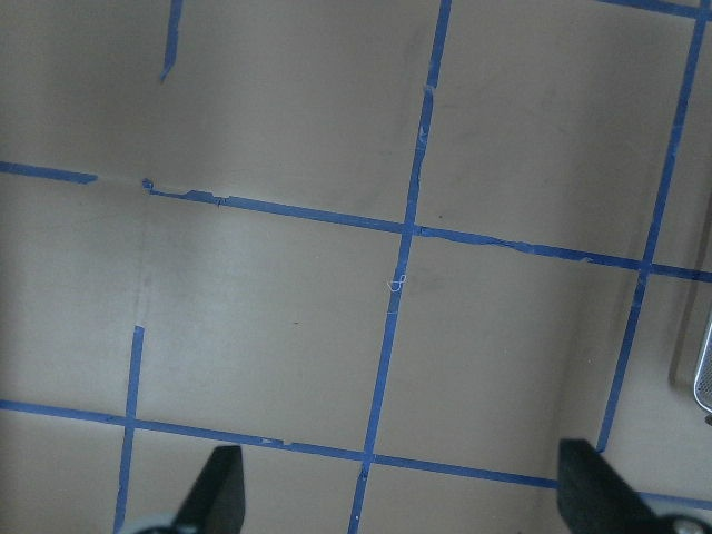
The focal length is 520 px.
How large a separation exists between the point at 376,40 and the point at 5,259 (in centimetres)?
41.5

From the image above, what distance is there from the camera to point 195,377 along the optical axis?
0.522m

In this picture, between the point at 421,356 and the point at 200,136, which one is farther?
the point at 421,356

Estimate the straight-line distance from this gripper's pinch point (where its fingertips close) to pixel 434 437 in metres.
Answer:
0.396

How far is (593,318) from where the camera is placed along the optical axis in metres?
0.516

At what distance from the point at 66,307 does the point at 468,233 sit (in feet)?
1.322

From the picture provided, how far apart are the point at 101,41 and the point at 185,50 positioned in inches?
3.04

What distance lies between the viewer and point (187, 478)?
537 millimetres

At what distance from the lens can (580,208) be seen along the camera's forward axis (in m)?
0.500

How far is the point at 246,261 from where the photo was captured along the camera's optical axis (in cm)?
50.6

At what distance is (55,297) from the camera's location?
509 millimetres

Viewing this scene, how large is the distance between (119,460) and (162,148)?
0.321m

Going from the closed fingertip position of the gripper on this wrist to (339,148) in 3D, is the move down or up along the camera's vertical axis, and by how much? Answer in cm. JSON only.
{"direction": "up", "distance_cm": 17.0}

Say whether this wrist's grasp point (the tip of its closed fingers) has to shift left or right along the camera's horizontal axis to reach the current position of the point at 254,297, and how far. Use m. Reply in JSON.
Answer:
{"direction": "left", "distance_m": 0.114}

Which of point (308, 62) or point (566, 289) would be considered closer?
point (308, 62)

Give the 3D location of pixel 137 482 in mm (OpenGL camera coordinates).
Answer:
(-230, -224, -538)

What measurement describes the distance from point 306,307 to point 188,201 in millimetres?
152

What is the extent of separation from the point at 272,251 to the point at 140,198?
0.442 feet

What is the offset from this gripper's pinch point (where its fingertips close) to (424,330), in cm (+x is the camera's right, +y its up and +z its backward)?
(5.4, -0.6, -35.6)

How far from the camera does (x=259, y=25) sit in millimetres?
474

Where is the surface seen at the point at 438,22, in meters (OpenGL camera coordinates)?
(0.074, 0.224, -0.474)

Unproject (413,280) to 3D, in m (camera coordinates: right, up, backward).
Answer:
(0.054, -0.014, -0.509)

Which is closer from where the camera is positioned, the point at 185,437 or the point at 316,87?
the point at 316,87

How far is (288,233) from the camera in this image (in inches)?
19.75

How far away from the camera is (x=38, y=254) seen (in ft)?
1.650
